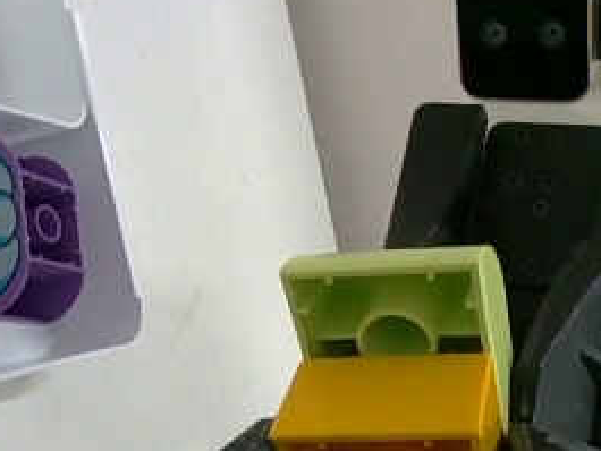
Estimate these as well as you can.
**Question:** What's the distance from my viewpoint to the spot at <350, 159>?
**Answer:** Around 32.2 inches.

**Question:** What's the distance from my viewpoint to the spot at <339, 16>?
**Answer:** Around 32.3 inches.

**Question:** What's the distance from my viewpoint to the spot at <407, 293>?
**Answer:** Around 5.3 inches.

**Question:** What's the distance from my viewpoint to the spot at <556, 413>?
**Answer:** Around 6.6 inches.

